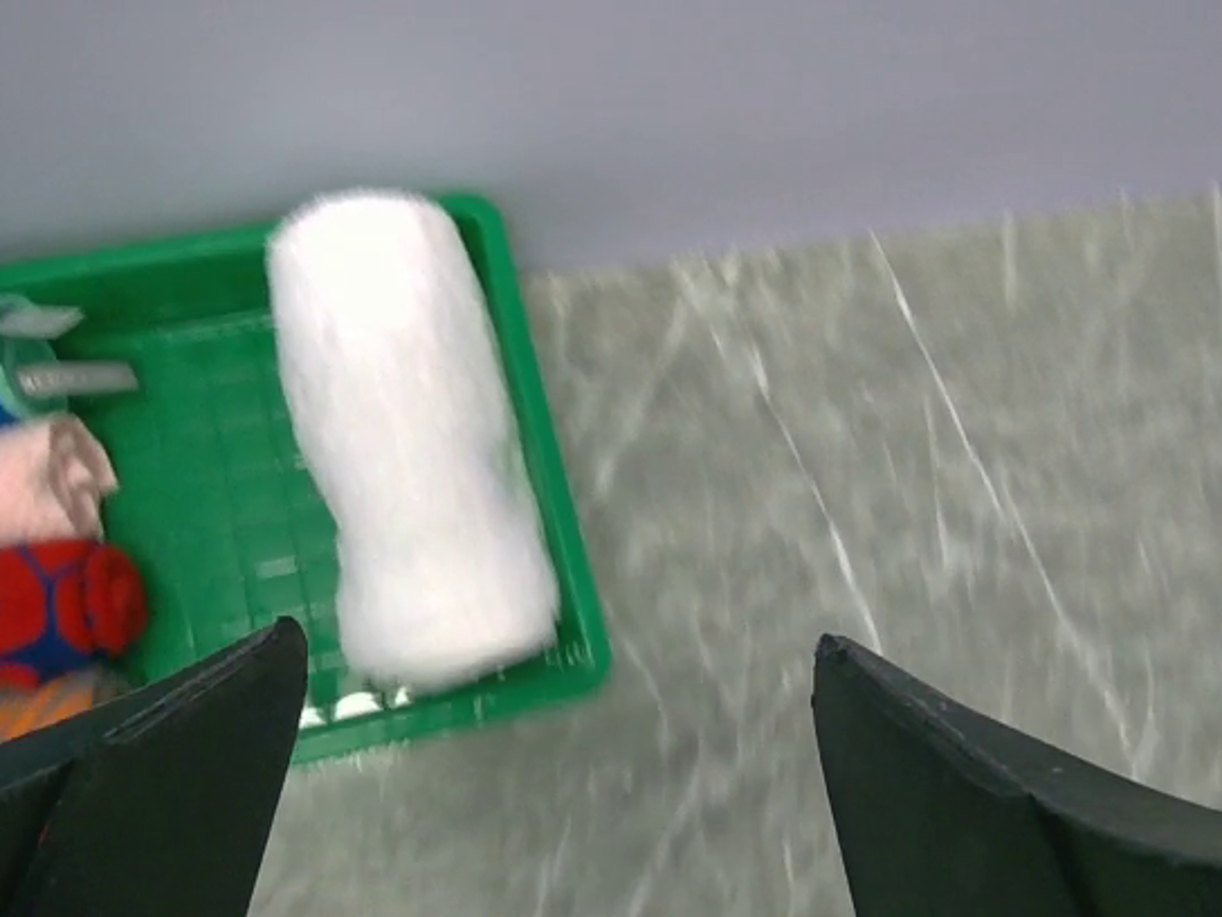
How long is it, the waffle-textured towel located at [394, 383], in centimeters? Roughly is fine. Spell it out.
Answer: twenty-two centimetres
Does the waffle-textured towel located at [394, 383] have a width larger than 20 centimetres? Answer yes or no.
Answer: no
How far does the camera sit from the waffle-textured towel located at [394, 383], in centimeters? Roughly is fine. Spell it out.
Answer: thirty-seven centimetres
